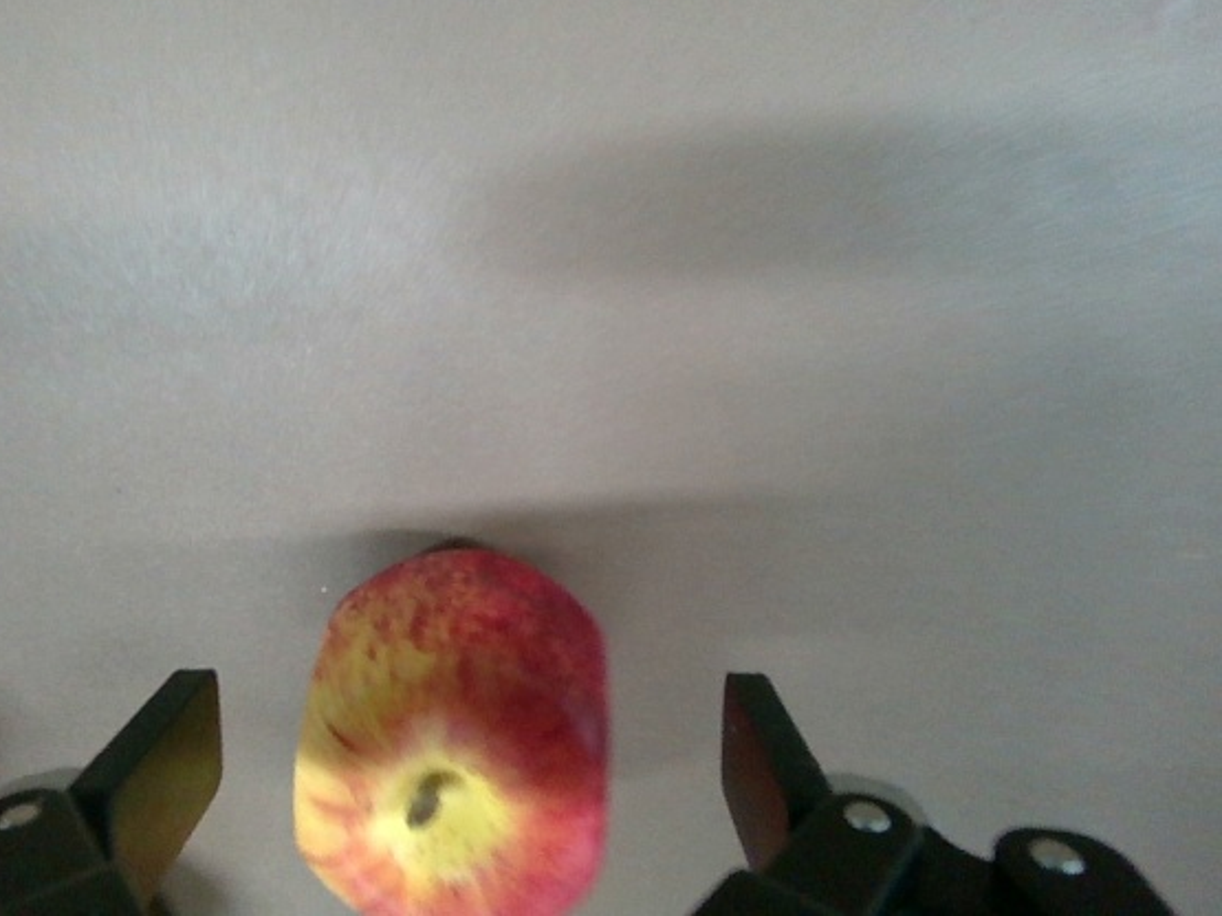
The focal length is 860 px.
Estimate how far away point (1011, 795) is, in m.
0.211
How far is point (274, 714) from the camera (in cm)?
22.1
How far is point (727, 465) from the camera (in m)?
0.200
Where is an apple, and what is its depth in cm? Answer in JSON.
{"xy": [456, 718], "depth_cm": 14.7}
